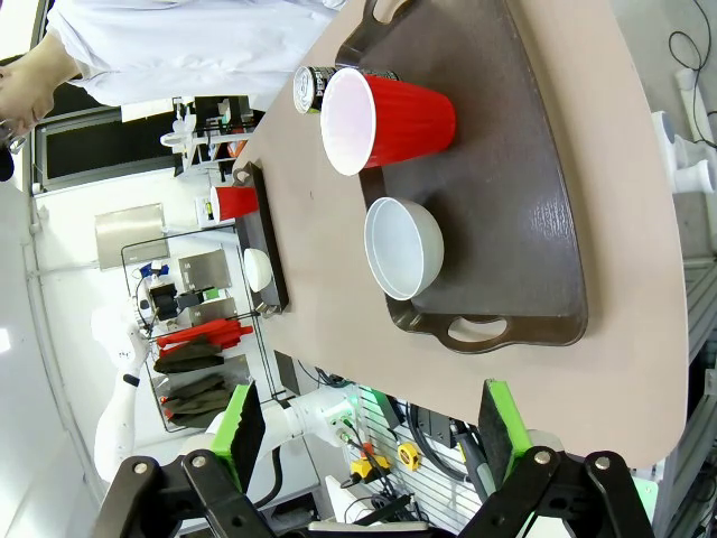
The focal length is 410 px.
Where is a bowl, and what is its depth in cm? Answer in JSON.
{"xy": [401, 234], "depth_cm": 47.4}
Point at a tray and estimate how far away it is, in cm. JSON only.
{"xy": [494, 191], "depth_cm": 36.3}
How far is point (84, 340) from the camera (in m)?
3.85
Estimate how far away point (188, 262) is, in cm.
448.4
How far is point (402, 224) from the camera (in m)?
0.47
